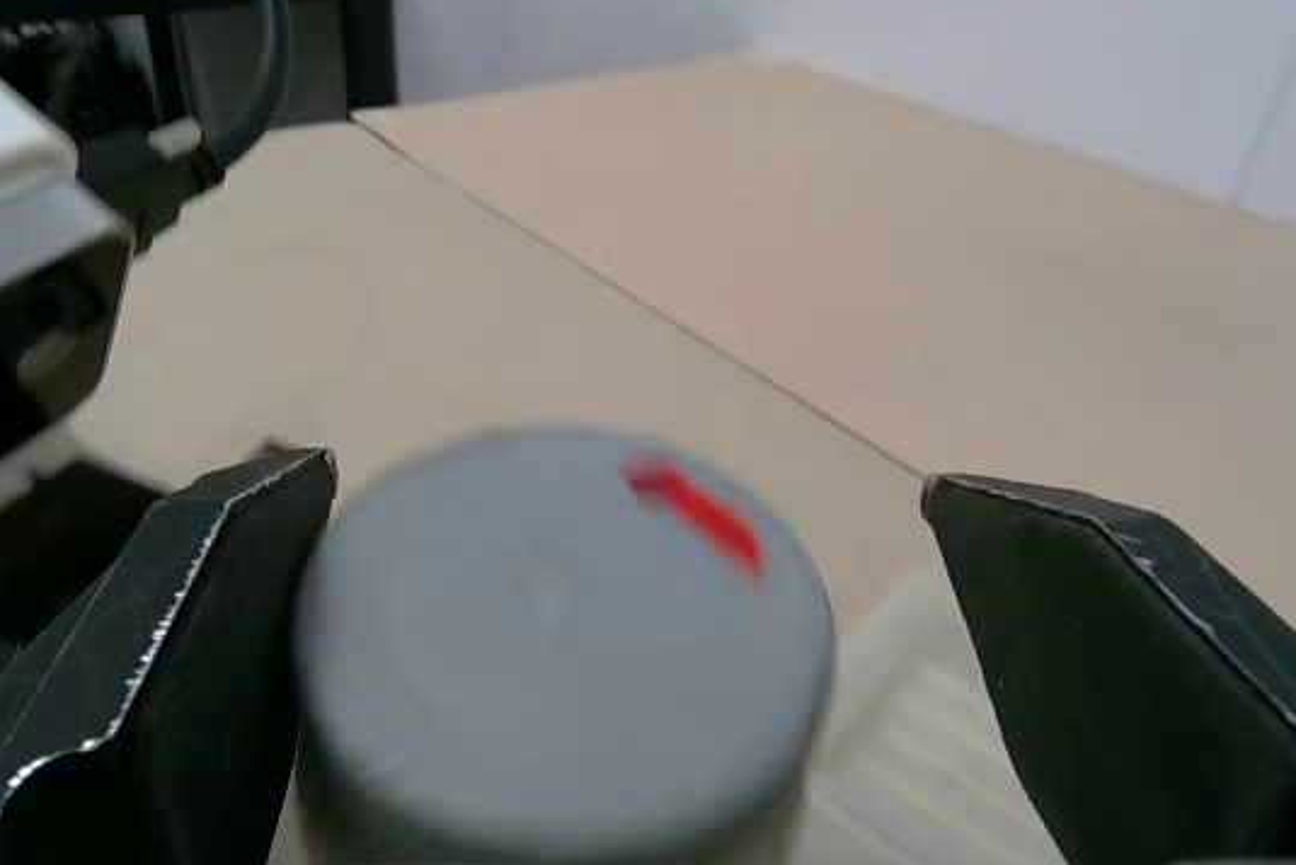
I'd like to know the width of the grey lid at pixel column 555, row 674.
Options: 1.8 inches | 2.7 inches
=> 1.8 inches
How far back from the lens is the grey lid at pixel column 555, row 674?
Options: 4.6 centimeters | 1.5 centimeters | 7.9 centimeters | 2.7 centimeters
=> 7.9 centimeters
